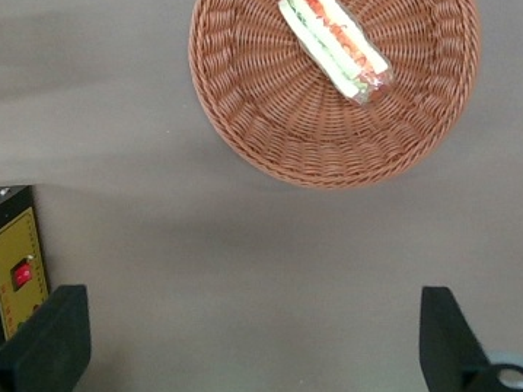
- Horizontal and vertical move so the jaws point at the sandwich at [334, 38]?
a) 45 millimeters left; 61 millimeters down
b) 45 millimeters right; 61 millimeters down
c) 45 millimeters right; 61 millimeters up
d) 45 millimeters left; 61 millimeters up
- c)
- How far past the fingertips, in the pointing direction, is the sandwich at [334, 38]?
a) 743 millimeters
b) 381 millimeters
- b)
